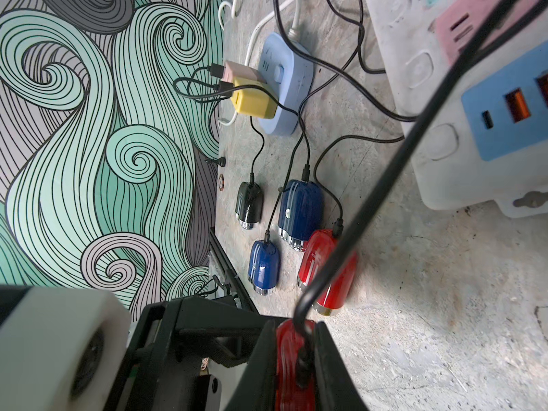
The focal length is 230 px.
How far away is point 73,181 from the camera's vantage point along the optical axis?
55.0 centimetres

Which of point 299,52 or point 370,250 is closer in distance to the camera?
point 370,250

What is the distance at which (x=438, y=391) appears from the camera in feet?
0.471

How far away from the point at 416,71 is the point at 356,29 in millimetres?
102

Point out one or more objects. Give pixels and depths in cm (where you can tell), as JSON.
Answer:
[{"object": "plug", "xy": [302, 359], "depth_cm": 8.3}, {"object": "black cable", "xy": [383, 178]}, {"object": "blue round strip", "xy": [284, 89], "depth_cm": 25.4}]

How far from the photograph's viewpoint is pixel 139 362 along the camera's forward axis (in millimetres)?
123

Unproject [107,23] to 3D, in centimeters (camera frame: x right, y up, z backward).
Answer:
(-34.2, 35.1, -49.9)

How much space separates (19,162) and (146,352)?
0.598 m

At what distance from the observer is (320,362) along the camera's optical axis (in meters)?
0.071

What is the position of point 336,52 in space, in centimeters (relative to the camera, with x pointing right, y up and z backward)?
(6.1, 13.6, -21.6)

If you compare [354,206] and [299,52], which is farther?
[299,52]

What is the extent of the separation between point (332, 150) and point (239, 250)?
325 mm

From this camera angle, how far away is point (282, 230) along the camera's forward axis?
0.258 meters

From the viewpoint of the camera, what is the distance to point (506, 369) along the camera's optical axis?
11.3 centimetres

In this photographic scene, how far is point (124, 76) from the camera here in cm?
53.4

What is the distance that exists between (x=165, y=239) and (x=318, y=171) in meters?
0.562

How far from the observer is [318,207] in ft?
0.772

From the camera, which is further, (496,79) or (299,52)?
(299,52)
